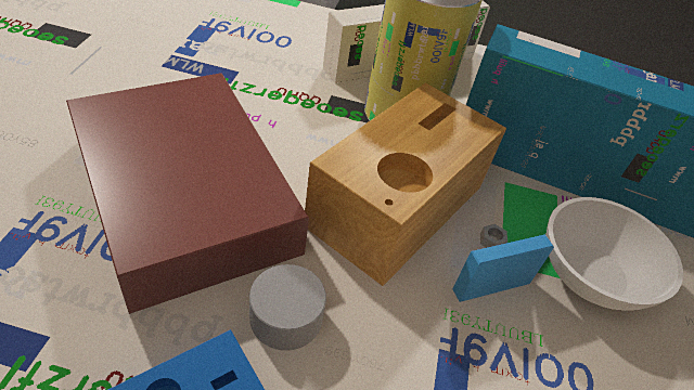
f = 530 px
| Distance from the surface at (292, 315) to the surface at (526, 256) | 141mm |
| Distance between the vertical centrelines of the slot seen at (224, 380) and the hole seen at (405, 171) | 145mm |
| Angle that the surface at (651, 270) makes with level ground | 57° |
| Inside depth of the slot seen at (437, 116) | 13mm |
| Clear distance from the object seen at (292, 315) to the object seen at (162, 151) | 15mm |
